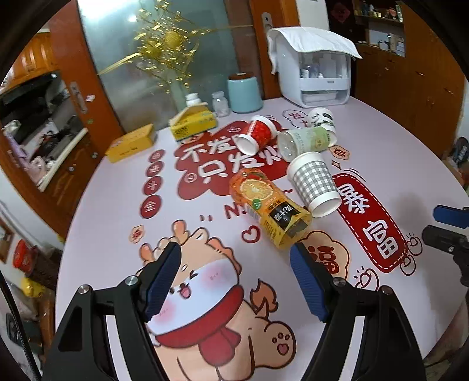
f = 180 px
If you swept your gaze across the photo from one side edge to the other, which edge, left or right, should you start from to reach the checked cup at <315, 183> as late as possible?
Answer: left
Scanning the photo from top to bottom, do you reach the white panda cup at <321, 117> after the orange cup at <271, 208>?
Answer: no
